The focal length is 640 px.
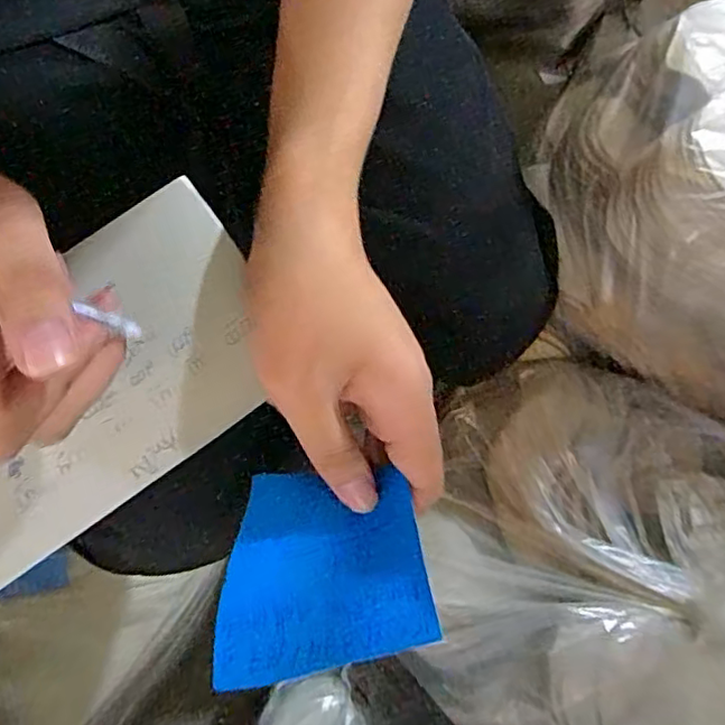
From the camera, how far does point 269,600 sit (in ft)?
0.862

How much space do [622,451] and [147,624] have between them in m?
0.376

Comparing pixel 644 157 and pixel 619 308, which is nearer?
pixel 644 157

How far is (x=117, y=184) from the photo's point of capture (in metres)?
0.337

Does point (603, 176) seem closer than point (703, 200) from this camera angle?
No

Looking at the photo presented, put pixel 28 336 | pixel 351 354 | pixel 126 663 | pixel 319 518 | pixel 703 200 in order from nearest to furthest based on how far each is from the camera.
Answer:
pixel 28 336 < pixel 351 354 < pixel 319 518 < pixel 703 200 < pixel 126 663

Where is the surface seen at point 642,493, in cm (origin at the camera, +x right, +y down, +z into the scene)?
(20.5, 9.4, 52.0)

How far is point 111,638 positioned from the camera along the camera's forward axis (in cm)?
45.3

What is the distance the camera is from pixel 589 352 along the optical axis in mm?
555

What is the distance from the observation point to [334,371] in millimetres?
239

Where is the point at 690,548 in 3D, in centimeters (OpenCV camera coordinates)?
(23.1, 13.0, 51.0)

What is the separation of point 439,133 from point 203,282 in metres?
0.308

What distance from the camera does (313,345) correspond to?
235 millimetres

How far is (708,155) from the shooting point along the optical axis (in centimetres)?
43.1

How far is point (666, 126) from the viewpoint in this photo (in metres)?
0.444

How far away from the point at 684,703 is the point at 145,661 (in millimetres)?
368

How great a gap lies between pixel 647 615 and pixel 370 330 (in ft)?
1.102

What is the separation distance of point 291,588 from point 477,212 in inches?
13.63

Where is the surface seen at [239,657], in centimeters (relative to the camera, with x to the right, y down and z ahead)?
(-4.9, 11.1, 25.4)

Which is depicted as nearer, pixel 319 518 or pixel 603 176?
pixel 319 518

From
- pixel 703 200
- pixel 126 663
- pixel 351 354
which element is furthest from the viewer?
pixel 126 663

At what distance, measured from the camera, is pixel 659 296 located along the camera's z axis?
486mm

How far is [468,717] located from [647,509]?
198 millimetres
